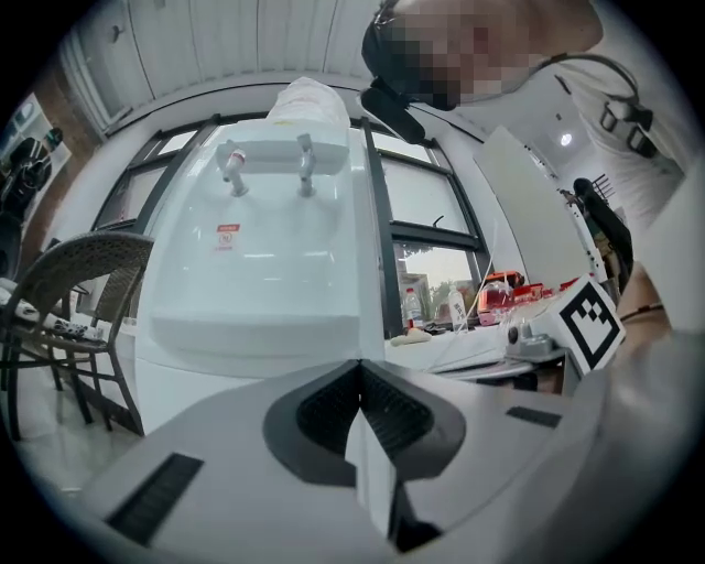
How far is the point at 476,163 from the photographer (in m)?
1.106

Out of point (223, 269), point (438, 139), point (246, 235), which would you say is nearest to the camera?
point (223, 269)

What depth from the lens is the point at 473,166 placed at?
3.777 ft

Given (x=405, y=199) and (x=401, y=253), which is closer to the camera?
(x=401, y=253)

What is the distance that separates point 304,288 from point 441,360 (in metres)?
0.547

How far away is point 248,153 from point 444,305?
3.851 feet

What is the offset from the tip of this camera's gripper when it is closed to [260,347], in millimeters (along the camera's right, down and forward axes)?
(-85, 1, 8)

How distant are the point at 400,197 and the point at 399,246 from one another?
0.397 meters

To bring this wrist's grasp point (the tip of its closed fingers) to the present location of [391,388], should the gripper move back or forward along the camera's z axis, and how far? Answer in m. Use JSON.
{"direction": "back", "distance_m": 0.036}

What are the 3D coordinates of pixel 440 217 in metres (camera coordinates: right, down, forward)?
(0.647, -0.483, 1.145)

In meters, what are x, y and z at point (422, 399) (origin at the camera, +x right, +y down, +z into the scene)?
(0.030, 0.054, 0.062)

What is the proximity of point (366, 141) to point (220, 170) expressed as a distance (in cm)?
144.1

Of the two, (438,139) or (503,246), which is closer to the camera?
(503,246)

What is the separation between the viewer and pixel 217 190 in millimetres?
197

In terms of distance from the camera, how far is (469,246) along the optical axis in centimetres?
114.9

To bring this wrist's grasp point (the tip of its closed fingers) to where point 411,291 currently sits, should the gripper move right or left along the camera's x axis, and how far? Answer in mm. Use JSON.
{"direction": "right", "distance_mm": 235}

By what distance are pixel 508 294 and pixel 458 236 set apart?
0.568m

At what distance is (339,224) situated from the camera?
216mm

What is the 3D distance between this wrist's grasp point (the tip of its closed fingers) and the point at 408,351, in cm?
45.1

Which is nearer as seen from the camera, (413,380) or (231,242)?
(413,380)

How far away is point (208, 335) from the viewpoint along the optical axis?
0.104 m

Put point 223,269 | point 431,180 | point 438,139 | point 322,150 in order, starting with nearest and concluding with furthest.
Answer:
point 223,269
point 322,150
point 431,180
point 438,139

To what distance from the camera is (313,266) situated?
19.8 cm

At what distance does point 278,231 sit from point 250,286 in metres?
0.080

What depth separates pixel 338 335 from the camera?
14.2 cm

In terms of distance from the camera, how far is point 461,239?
1117 millimetres

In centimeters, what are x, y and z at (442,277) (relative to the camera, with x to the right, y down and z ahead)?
(59.9, -2.3, 106.9)
